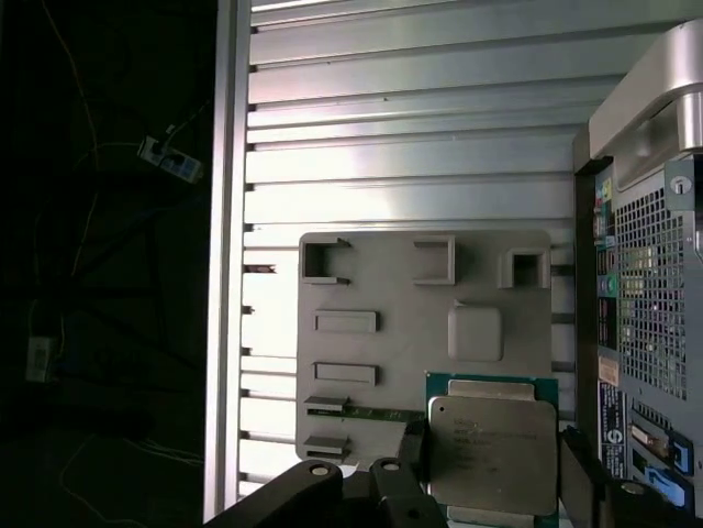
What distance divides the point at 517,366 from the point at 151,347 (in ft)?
3.866

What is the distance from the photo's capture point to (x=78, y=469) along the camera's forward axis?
131.2 cm

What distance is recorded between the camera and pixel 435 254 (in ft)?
1.179

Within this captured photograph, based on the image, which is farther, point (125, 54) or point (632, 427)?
point (125, 54)

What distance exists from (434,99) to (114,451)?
137.3 centimetres

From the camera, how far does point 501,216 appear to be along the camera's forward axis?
0.356 metres

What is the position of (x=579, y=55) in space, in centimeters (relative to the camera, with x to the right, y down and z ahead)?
(18.6, -17.5, 34.9)

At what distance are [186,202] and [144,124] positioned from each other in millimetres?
244

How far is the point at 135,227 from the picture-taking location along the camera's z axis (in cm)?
129.5

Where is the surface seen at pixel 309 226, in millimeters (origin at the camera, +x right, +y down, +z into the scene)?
(-36, -42, 393)

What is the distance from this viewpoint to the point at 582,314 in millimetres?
325

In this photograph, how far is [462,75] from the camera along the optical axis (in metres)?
0.368

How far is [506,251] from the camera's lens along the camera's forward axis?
35.0cm

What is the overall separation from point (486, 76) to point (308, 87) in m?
0.157

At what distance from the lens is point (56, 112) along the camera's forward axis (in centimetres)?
132.5

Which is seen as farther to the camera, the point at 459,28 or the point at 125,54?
the point at 125,54

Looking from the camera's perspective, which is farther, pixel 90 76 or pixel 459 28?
pixel 90 76

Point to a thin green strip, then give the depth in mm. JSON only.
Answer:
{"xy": [368, 413], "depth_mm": 355}
